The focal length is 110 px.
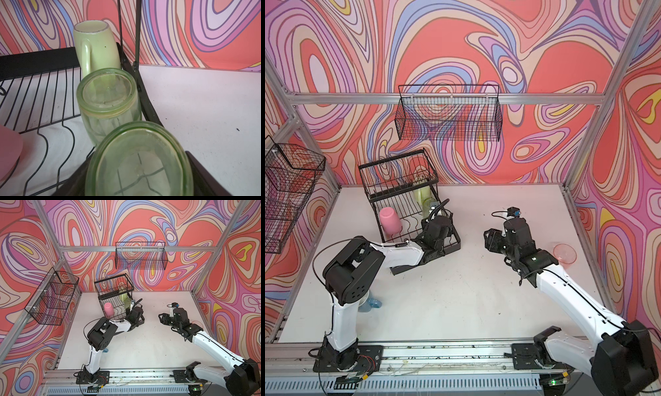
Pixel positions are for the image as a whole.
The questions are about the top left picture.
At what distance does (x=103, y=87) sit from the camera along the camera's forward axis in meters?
0.120

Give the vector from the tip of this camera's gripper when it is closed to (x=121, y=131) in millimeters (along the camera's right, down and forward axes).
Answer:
(-14, -27, -15)

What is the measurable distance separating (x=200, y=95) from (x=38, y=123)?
0.339 meters

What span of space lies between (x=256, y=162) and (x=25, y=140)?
37.6cm

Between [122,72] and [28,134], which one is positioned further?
[28,134]

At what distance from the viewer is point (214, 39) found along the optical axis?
0.299 metres

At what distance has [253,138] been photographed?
0.190m

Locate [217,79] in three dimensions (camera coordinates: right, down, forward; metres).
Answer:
(0.256, -0.051, 0.296)

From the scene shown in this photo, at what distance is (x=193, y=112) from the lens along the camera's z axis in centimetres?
23.0

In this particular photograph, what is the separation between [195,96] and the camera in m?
0.259

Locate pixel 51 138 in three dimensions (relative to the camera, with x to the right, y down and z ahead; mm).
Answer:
(-123, 60, 185)

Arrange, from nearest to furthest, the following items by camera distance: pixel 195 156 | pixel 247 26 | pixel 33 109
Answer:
pixel 195 156, pixel 33 109, pixel 247 26

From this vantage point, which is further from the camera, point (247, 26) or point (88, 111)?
point (247, 26)

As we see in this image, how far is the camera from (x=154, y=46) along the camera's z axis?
336mm

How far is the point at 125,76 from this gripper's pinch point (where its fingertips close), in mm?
82

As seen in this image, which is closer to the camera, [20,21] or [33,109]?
[33,109]

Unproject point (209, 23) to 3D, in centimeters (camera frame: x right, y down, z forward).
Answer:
(21.5, -19.0, 27.7)

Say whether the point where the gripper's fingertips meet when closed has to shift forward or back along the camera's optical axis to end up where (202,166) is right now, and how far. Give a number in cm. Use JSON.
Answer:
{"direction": "back", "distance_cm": 2.3}

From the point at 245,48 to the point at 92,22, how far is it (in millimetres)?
432

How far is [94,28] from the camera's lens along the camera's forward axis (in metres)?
0.182

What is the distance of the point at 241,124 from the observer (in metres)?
0.208

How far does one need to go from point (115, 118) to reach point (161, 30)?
0.988 ft

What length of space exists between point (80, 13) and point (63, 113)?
25.8 centimetres

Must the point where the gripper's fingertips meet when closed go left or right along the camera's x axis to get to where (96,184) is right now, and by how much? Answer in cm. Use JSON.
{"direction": "left", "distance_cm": 2.8}

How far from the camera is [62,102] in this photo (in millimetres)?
230

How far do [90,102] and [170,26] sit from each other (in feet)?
1.008

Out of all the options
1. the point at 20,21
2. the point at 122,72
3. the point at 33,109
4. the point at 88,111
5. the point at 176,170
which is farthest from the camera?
the point at 20,21
